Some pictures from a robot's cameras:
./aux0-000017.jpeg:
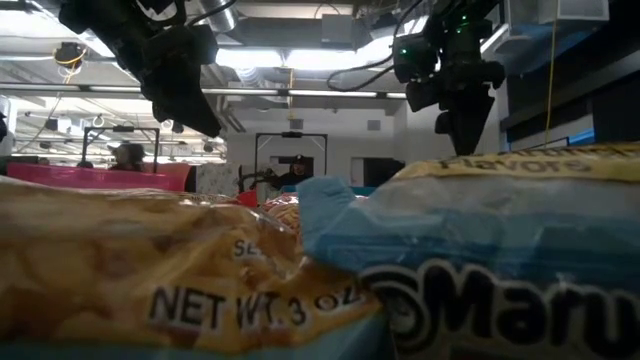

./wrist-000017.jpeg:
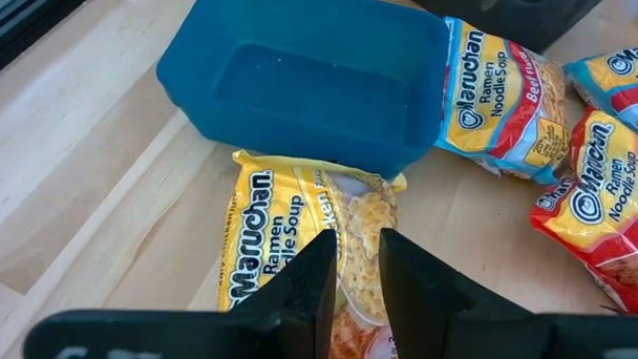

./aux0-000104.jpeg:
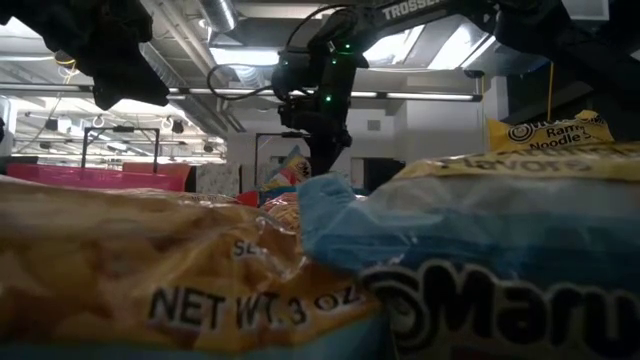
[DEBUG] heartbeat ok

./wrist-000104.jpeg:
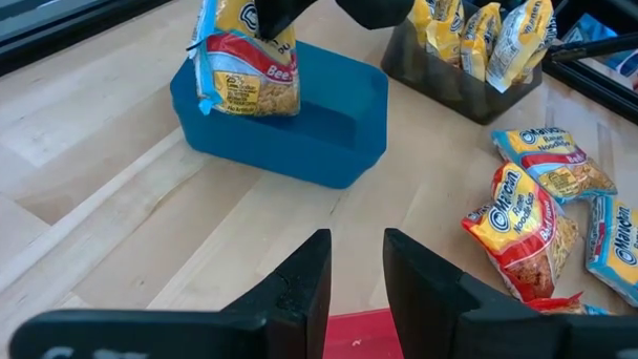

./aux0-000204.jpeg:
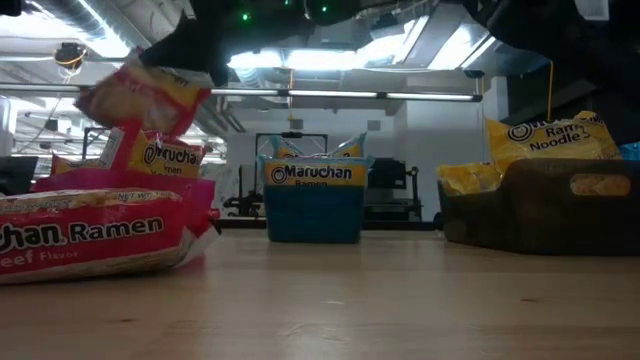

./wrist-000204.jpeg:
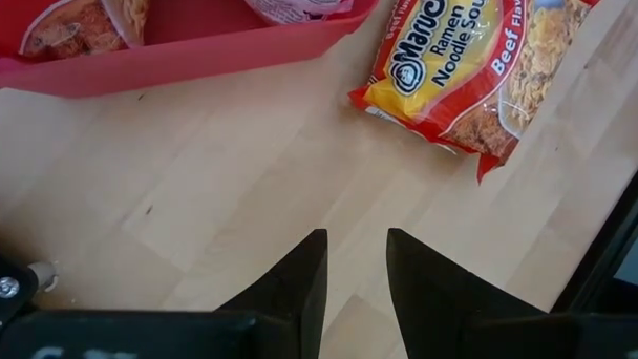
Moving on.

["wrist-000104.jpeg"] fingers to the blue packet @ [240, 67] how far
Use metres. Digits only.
0.211
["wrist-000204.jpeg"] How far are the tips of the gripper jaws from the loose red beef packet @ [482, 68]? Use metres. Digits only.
0.143
